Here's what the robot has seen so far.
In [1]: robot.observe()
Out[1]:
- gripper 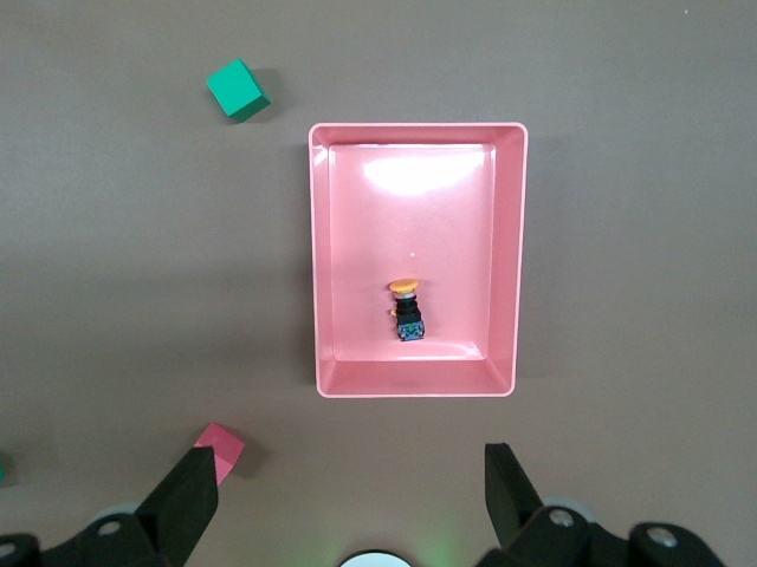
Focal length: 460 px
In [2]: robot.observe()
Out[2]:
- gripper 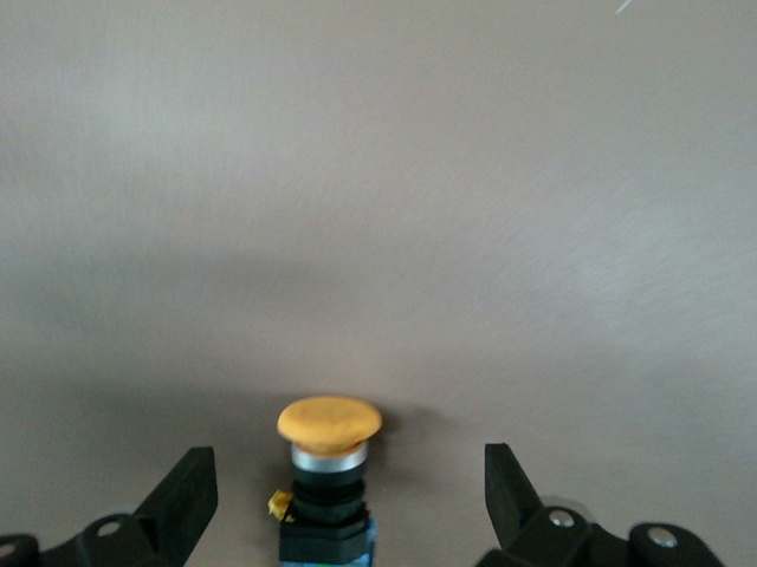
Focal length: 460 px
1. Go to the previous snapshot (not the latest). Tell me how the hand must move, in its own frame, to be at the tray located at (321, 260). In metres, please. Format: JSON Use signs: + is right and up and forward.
{"right_m": -0.060, "up_m": 0.043, "forward_m": 0.419}
